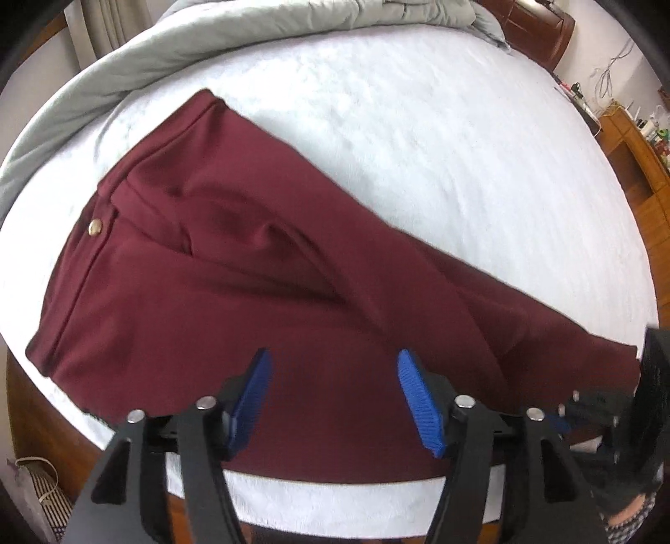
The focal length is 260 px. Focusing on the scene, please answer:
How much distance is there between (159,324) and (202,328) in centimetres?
4.0

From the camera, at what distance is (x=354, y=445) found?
0.157 m

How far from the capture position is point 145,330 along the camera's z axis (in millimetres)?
161

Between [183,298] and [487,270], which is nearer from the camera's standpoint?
[183,298]

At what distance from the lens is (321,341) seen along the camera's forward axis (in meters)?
0.179

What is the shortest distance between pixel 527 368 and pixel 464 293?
0.112m

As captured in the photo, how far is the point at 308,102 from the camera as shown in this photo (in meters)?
0.285

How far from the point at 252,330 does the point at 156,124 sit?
0.318m

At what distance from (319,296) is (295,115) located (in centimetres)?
23.7

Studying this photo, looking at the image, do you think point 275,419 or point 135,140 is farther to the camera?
point 135,140

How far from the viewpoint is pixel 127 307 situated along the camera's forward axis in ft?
0.534

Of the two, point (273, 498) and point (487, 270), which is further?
point (487, 270)

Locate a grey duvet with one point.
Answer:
(126, 55)

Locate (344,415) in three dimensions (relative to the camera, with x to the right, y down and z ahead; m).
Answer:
(0.006, 0.090, 0.163)

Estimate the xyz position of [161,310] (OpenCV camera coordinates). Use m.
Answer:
(-0.136, 0.019, 0.169)

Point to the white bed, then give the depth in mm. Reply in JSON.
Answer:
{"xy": [419, 147], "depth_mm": 286}

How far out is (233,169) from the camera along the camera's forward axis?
7.30 inches

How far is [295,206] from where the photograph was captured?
0.182 m

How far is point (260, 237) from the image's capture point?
0.184 m
